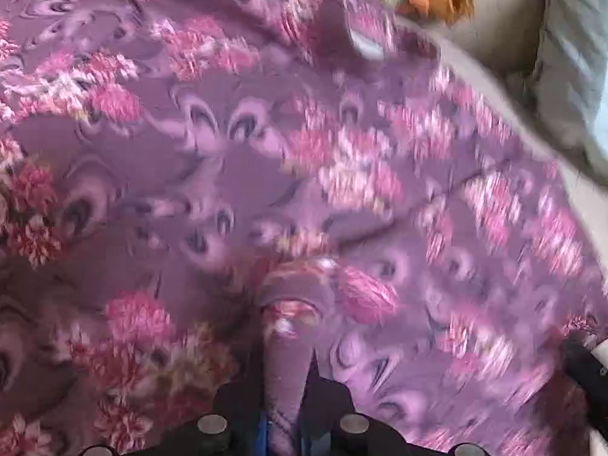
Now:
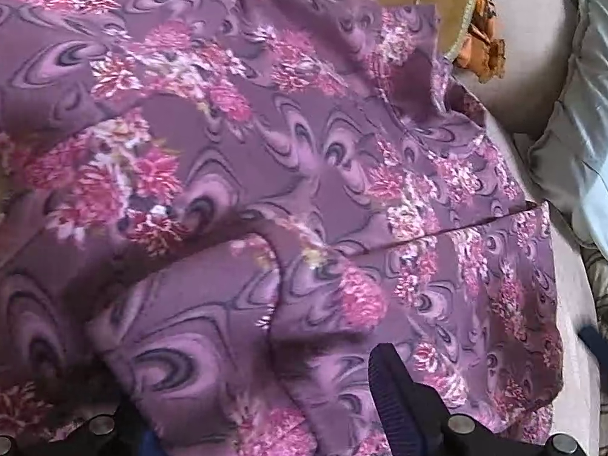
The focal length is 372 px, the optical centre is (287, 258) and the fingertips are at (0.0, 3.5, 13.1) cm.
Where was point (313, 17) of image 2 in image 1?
out of view
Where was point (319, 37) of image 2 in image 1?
[224, 15]
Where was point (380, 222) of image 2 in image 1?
[310, 188]
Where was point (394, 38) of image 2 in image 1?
out of view
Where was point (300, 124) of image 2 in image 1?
[197, 106]
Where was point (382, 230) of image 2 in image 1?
[313, 197]
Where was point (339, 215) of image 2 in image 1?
[252, 190]
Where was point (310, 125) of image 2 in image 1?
[209, 105]
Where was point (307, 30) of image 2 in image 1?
[210, 13]
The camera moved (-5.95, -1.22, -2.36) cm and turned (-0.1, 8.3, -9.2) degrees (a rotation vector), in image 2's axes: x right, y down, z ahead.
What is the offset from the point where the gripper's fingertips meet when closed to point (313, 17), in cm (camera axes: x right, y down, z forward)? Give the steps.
Match in image 1: out of view, so can't triangulate
Depth: about 18.9 cm
Right of the camera: about 1.6 cm
Down from the camera: about -14.5 cm
From the fingertips = (right, down, depth) - fingertips = (1.6, -14.5, 18.9) - (0.0, 3.5, 13.1) = (1.6, -18.0, 5.8) cm
Between the fingers? no
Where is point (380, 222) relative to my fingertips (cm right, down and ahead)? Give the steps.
Match in image 1: (310, 188)
Lens distortion: small
Corrected for the turn = (310, 188) rotated by (0.1, -8.3, 9.2) degrees = (267, 188)
Shift in x = 267 - 380 = -113 px
Pixels from centre = 267 - 287 = -20 px
Depth = (focal length * move right - pixels from centre * move ahead) / shift = (372 * (-5.95) - (-20) * (-2.36)) / (-113) = (-2213.4 - 47.2) / (-113) = -2260.6 / (-113) = 20.0 cm
Right of the camera = (x - centre x) * depth / focal length = (380 - 287) * 20.0 / 372 = 5.0 cm
Down from the camera = (y - centre y) * depth / focal length = (222 - 258) * 20.0 / 372 = -1.9 cm
From the fingertips = (right, down, depth) - fingertips = (5.0, -1.9, 20.0) - (0.0, 3.5, 13.1) = (5.0, -5.4, 6.9) cm
Between the fingers? no
